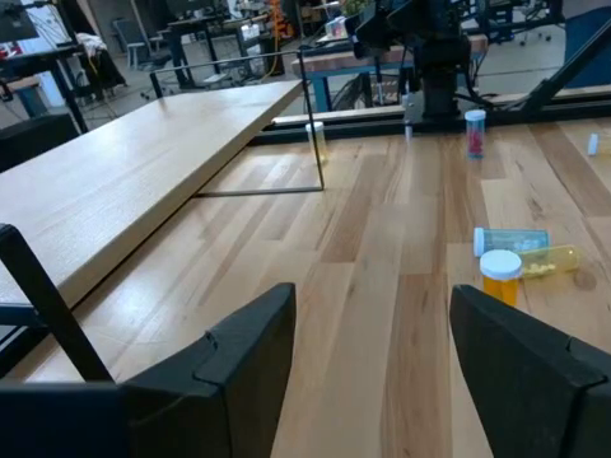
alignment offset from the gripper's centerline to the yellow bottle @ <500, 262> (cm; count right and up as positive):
[+9.3, -5.6]
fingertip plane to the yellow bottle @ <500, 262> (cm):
15.3
